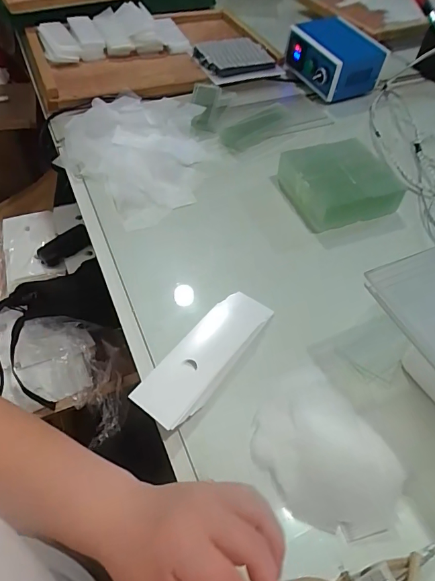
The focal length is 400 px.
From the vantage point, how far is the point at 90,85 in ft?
2.523

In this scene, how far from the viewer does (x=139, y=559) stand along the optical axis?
0.241 meters

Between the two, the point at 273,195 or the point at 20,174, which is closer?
the point at 273,195

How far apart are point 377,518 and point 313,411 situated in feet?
0.340

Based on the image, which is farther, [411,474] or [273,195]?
[273,195]

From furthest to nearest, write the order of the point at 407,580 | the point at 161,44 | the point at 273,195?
the point at 161,44
the point at 273,195
the point at 407,580

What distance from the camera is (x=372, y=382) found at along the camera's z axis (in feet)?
1.407

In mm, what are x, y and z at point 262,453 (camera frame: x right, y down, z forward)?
(43, 156, 379)

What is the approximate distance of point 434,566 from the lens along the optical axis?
33.6 cm

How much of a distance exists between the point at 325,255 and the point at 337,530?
34.7 centimetres

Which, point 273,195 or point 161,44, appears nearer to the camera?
point 273,195

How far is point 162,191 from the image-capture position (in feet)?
1.959

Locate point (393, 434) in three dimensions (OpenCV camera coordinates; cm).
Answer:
(17.5, 14.3, 39.4)

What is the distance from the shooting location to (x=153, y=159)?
2.056 ft

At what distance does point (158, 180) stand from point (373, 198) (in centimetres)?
31.7

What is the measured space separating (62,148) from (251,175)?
1.021ft

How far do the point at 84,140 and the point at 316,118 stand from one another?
0.420m

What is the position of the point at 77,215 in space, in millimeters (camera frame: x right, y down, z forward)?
(-291, -155, 821)

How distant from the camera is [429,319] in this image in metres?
0.371

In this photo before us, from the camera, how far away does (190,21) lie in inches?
36.96

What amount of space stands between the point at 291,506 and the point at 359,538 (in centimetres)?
6.1

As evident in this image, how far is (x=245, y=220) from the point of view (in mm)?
590

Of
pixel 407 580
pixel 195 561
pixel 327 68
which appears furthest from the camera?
pixel 327 68
